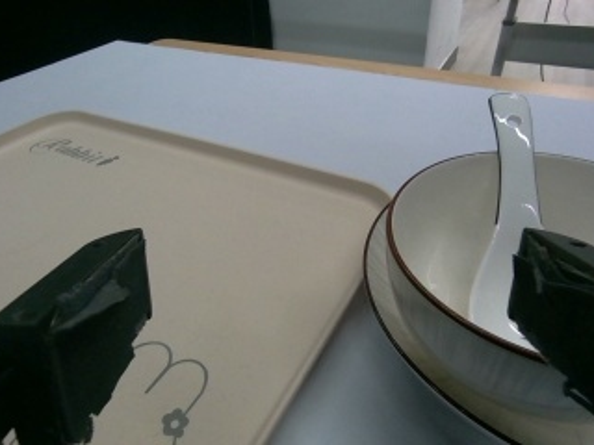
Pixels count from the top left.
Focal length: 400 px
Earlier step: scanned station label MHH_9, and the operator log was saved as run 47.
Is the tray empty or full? The visible part of the tray is empty.
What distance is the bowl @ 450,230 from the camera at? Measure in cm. Around 18.8 centimetres.
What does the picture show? A gripper is over a pale table with a beige tray on the left and stacked white bowls with brown rims on the right, with a white spoon in the top one.
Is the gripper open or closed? It's open
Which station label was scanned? The scanned station label was MHH_9.
